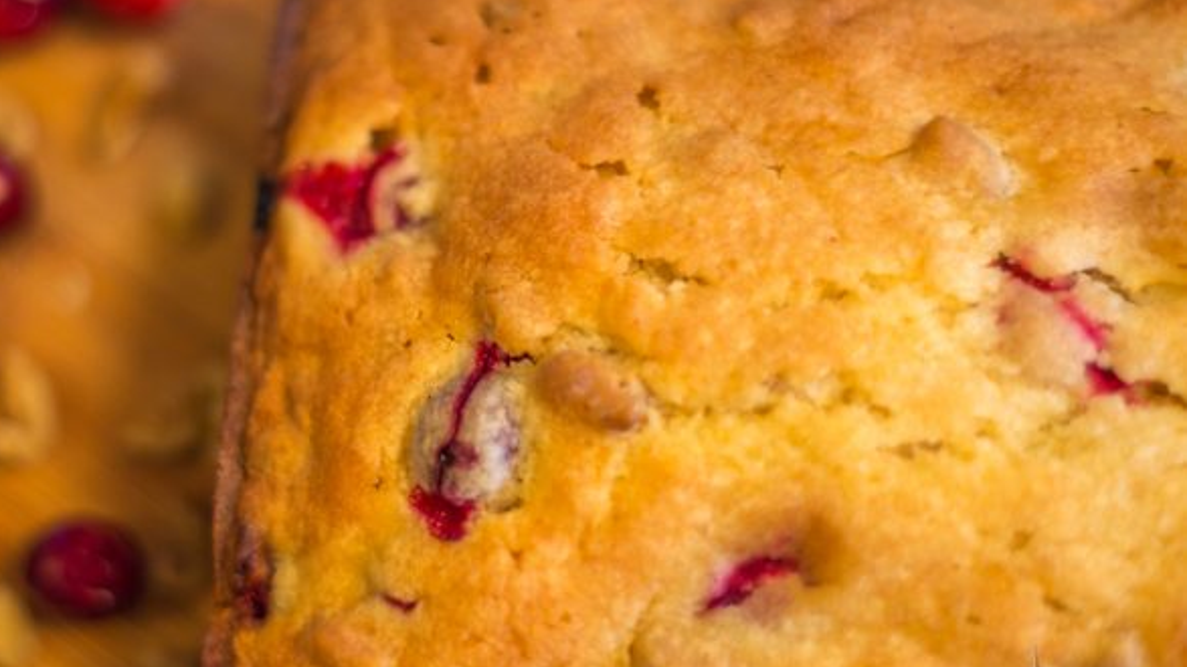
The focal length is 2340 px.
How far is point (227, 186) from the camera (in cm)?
30.0
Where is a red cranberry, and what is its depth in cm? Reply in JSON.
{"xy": [455, 453], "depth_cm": 22.6}
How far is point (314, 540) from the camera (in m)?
0.235
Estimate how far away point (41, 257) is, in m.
0.296
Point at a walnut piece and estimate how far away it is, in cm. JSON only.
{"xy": [593, 391], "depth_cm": 22.3}
